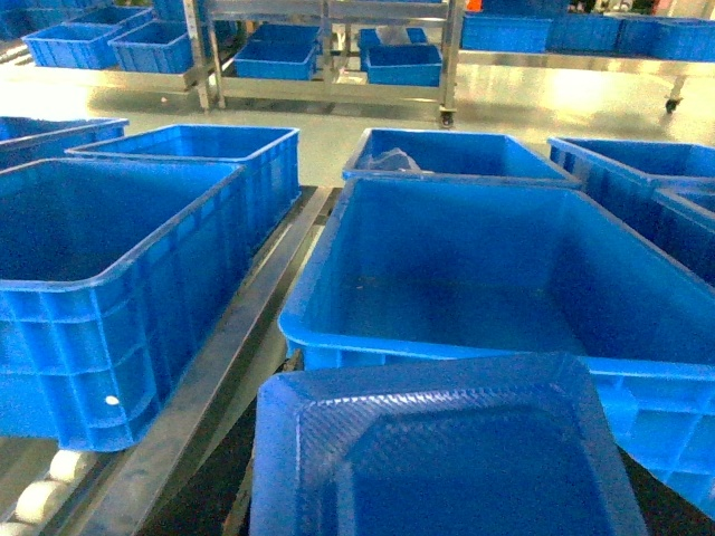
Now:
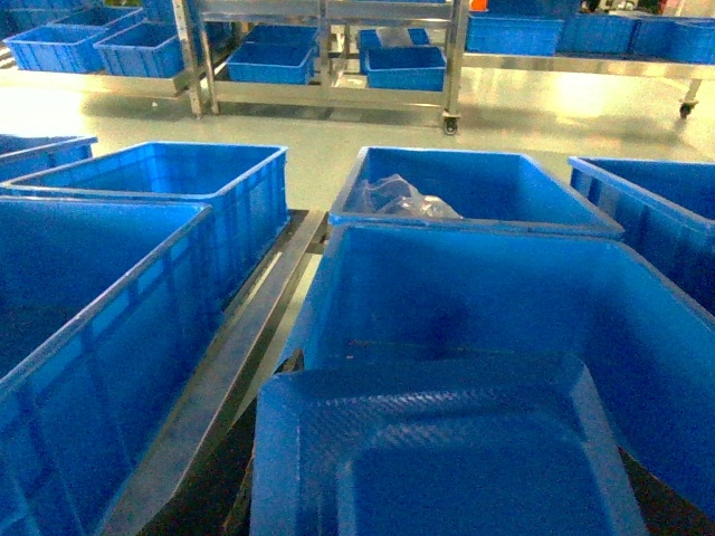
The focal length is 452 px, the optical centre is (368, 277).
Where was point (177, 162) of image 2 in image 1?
[200, 143]
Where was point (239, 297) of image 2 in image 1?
[263, 248]
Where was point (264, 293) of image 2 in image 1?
[285, 243]
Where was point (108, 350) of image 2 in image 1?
[183, 254]
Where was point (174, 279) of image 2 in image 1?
[221, 217]
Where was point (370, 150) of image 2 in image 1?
[373, 131]
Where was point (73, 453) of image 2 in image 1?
[165, 319]
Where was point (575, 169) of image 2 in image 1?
[553, 146]
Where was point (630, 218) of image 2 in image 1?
[596, 182]
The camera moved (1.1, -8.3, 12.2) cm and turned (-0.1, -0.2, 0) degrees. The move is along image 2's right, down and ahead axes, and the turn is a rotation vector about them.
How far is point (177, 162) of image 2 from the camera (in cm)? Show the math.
Same point in image 1: (200, 143)
Lens distortion: small
Corrected for the turn = (200, 143) rotated by (0.1, 0.2, 0) degrees = (202, 142)
Disparity in x = 202 - 177 = 25 px
Pixels from centre = 202 - 368 = -166 px
Depth = (focal length · move right - pixels from centre · move ahead) / disparity = (452 · 1.1 - (-166) · 12.2) / 25 = (497.2 - (-2025.2)) / 25 = 2522.4 / 25 = 100.9 cm
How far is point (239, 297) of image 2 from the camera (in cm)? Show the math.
Same point in image 1: (263, 248)
Lens distortion: small
Corrected for the turn = (263, 248) rotated by (0.1, 0.2, 0) degrees = (265, 247)
Disparity in y = 247 - 297 = -50 px
Pixels from centre = 247 - 277 = -30 px
Depth = (focal length · move down - pixels from centre · move ahead) / disparity = (452 · (-8.3) - (-30) · 12.2) / (-50) = (-3751.6 - (-366)) / (-50) = -3385.6 / (-50) = 67.7 cm
